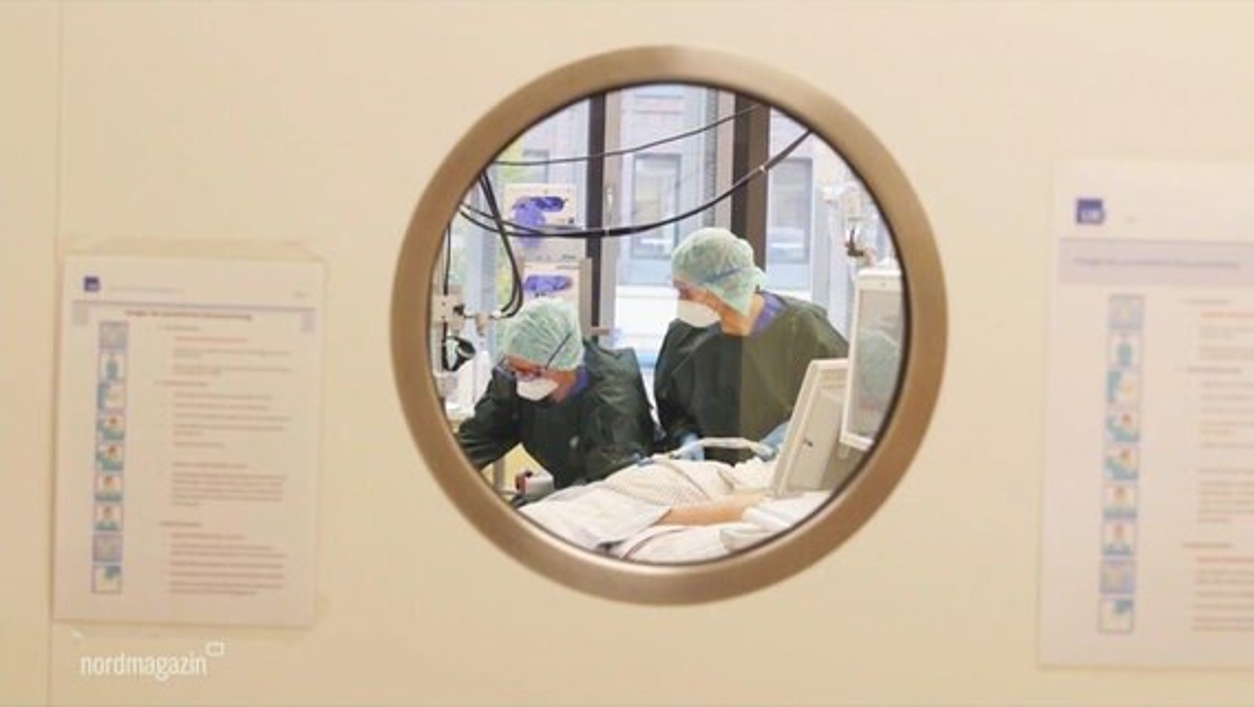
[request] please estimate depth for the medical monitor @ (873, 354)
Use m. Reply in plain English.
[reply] The distance from the camera to the medical monitor @ (873, 354) is 3.84 m.
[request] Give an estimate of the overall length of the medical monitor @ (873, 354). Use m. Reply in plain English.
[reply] A ruler laid along the medical monitor @ (873, 354) would read about 0.40 m.
